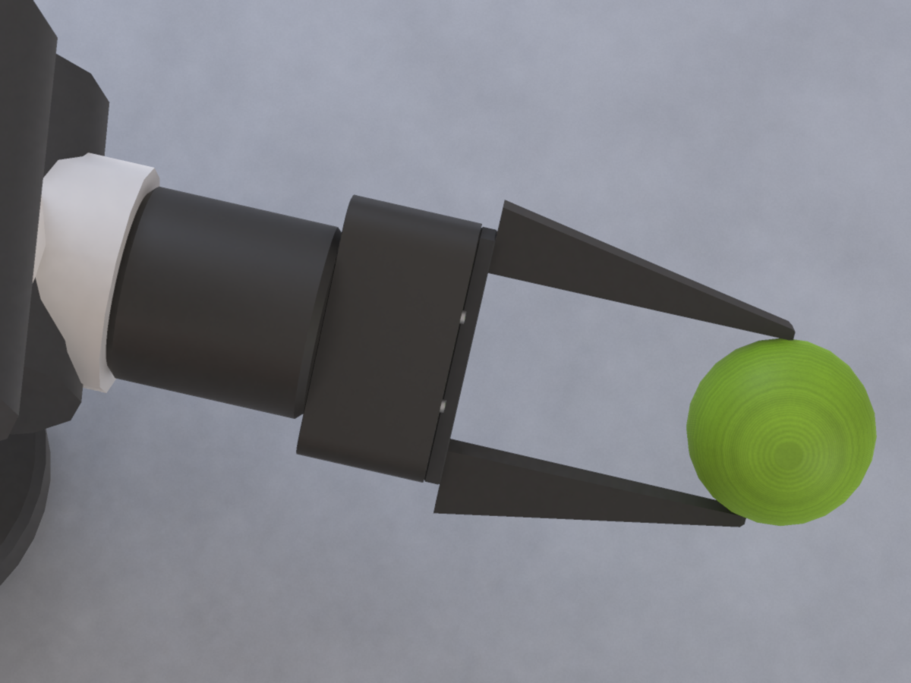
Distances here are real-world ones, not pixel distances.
- est. distance the point at column 504, row 512 to the point at column 4, row 341: 26cm
- the point at column 275, row 332 farther than the point at column 4, row 341 by: 16cm
- lens-to-point at column 825, row 649 distance: 93cm
- the point at column 504, row 512 depth estimate: 81cm
- the point at column 67, row 80 distance from lens: 80cm
- camera range to the point at column 19, row 429: 83cm
